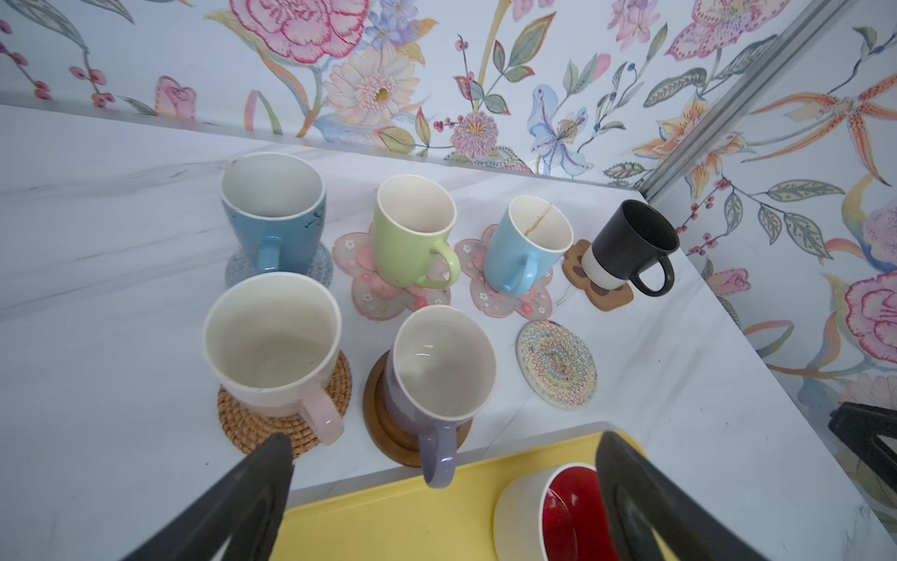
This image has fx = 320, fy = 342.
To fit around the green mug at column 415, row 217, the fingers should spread 3.2 in.
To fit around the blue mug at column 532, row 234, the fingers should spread 2.9 in.
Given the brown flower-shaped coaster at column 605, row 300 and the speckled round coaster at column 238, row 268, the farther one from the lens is the brown flower-shaped coaster.
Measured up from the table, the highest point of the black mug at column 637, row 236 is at 4.3 in.
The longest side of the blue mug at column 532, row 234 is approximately 4.8 in.
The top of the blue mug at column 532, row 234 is 4.2 in above the table.
